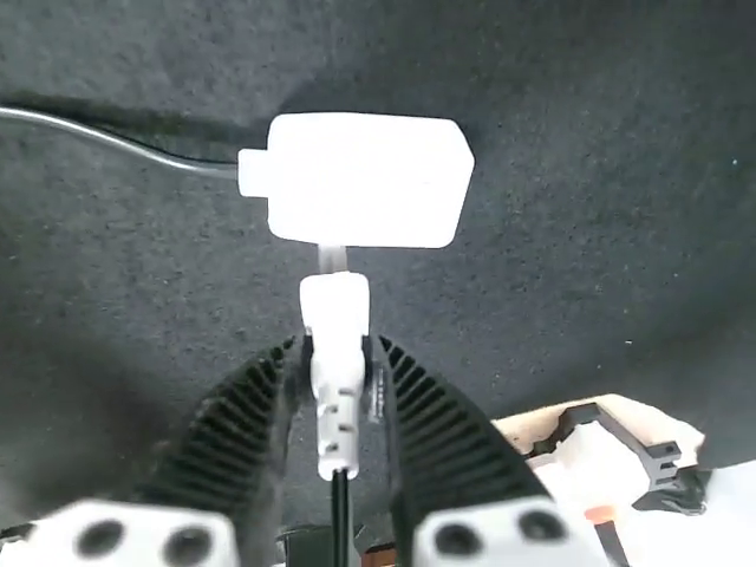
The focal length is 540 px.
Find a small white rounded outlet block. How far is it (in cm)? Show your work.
Pixel: (347, 180)
Endpoints: (238, 177), (467, 182)
Apparent span = √((467 − 238)² + (182 − 177)²) = 229 px
Physical span ≈ 5.8 cm
Depth = focal length × physical span ÷ apparent span = 540 × 5.8 ÷ 229 = 13.7 cm
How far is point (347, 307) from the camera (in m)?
0.119
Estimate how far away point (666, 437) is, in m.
0.255
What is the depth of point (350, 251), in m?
0.166
